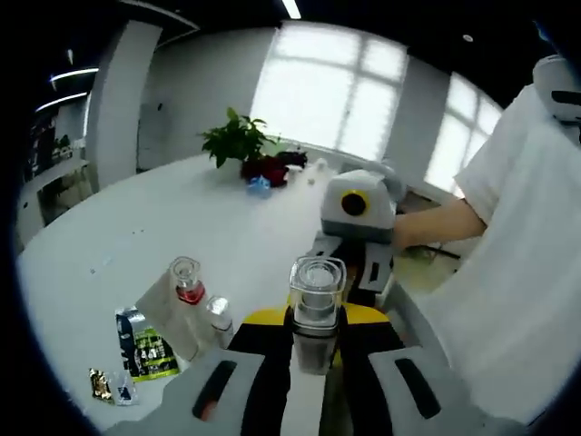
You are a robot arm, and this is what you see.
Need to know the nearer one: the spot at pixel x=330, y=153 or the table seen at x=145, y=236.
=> the table seen at x=145, y=236
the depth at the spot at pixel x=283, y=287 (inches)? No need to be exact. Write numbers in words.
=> seventeen inches
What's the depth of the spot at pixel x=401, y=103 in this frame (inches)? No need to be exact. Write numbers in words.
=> sixty-seven inches
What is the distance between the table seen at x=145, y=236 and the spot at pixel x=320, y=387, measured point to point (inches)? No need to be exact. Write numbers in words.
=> twenty-three inches
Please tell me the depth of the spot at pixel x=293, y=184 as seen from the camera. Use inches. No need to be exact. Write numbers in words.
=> forty-four inches
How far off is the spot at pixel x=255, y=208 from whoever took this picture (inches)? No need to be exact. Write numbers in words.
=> twenty-nine inches
